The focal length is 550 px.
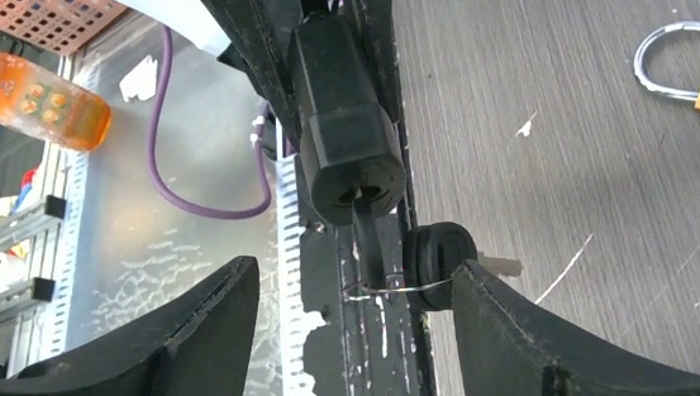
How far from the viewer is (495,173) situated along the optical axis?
0.415 metres

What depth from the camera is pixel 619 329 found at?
1.094 feet

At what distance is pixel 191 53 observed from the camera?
27.57 inches

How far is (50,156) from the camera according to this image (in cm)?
82.8

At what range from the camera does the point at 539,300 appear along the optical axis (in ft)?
1.202

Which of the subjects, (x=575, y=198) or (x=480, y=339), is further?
(x=575, y=198)

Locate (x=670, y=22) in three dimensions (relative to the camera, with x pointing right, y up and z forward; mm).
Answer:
(223, 123, 374)

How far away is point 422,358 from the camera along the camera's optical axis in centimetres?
40.4

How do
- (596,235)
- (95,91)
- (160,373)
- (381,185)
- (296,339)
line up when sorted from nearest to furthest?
1. (160,373)
2. (381,185)
3. (596,235)
4. (296,339)
5. (95,91)

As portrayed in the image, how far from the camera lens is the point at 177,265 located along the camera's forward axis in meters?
0.589

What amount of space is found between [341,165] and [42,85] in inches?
26.00

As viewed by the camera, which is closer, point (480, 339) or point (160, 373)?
point (160, 373)

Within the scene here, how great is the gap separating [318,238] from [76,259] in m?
0.392

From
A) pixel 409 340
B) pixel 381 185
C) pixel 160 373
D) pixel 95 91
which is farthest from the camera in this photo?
pixel 95 91

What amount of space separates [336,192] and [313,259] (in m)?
0.340

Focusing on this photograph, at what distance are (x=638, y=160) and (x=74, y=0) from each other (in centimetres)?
77.7

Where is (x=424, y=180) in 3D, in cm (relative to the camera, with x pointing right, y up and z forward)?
(6.1, 1.4, 44.8)

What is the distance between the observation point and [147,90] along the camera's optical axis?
728 millimetres

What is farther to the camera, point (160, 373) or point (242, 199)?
point (242, 199)

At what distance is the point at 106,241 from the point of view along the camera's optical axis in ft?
2.231

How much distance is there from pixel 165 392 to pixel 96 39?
2.985 ft

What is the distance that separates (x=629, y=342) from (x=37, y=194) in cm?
80.9

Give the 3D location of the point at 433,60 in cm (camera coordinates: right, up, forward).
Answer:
(7.4, 12.2, 48.3)
